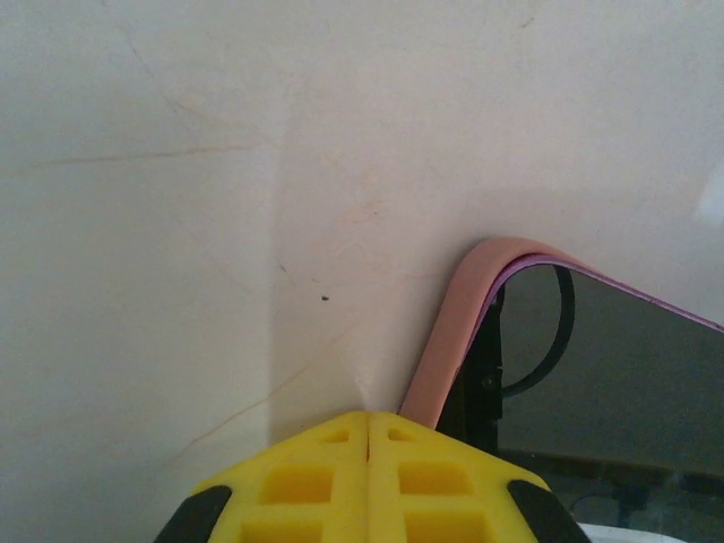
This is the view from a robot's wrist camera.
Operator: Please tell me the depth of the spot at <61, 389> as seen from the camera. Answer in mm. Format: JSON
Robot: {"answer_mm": 64}
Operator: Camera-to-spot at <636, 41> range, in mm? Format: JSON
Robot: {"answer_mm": 113}
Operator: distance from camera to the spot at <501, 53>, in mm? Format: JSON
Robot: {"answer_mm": 92}
